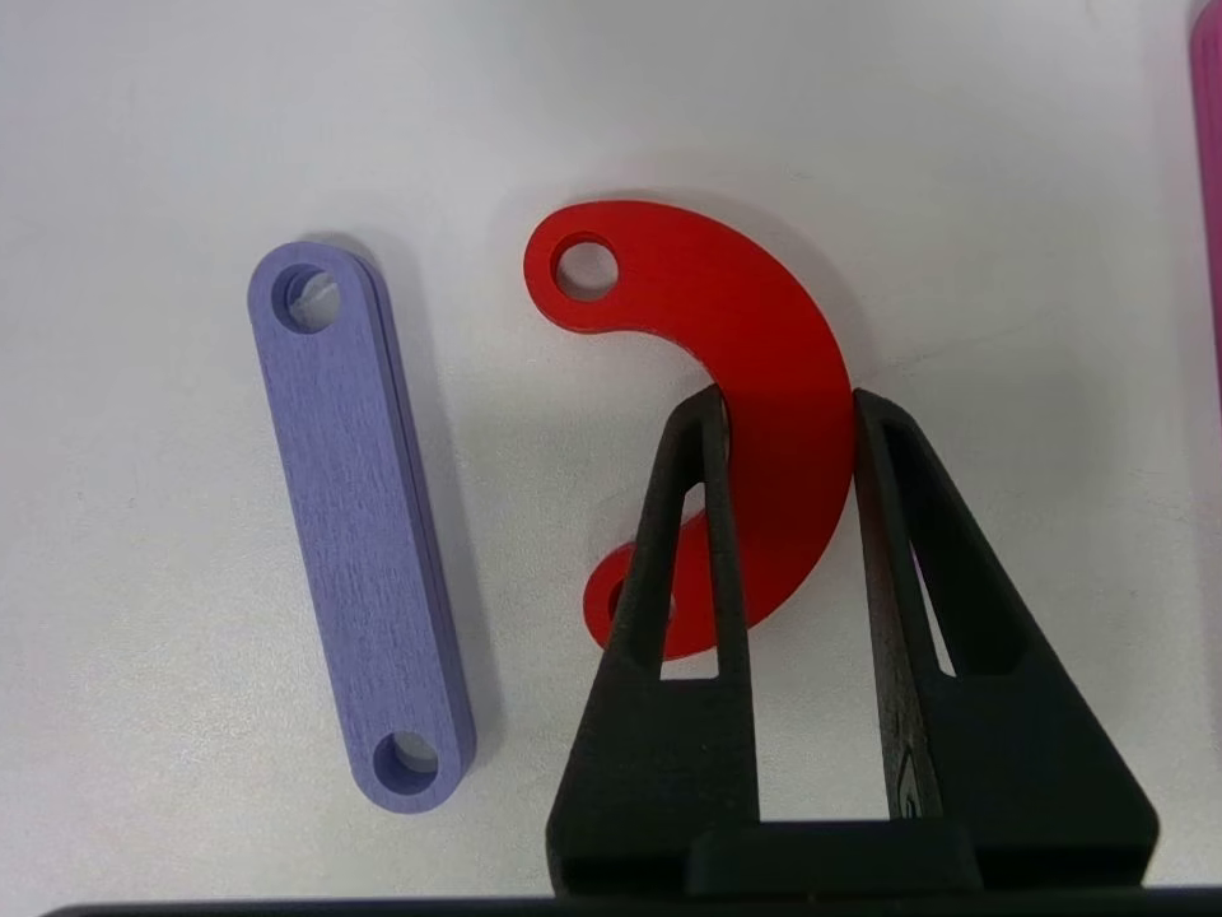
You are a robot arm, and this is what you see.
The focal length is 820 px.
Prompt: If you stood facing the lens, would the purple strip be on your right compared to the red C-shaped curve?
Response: yes

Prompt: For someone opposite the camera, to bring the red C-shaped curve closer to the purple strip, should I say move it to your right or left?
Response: right

